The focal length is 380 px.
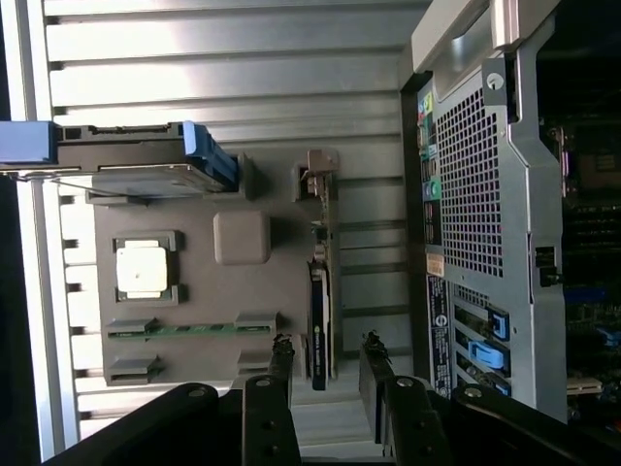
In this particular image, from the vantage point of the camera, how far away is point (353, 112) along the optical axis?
0.349 metres

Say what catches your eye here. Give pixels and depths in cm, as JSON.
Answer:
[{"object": "gpu", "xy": [321, 312], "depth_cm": 27.2}]

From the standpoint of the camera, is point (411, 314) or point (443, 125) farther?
point (411, 314)

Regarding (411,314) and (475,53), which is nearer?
(475,53)

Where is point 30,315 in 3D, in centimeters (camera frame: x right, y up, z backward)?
(-25.7, -7.1, -34.8)

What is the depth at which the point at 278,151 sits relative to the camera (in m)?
0.345

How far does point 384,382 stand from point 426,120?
0.850 ft

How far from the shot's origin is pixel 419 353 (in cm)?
34.4

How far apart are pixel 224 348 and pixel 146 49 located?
0.918 feet

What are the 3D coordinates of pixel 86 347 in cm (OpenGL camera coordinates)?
(-20.7, -10.2, -35.1)

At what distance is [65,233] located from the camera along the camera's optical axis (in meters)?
0.347

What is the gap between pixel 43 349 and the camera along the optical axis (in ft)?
1.146

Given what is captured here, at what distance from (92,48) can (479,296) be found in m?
0.386

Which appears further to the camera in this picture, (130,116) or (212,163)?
(130,116)

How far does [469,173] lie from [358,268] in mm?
139

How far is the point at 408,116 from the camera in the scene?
1.092 feet

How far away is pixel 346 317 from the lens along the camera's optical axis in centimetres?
35.5

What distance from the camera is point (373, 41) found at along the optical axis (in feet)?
1.137
